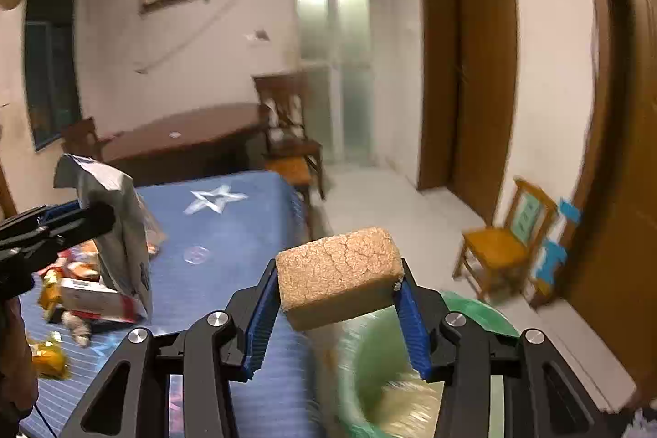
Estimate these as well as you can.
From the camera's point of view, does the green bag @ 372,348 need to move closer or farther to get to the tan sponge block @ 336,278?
closer

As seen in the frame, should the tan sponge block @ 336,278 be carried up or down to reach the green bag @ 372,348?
down

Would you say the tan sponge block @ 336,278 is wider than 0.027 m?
yes

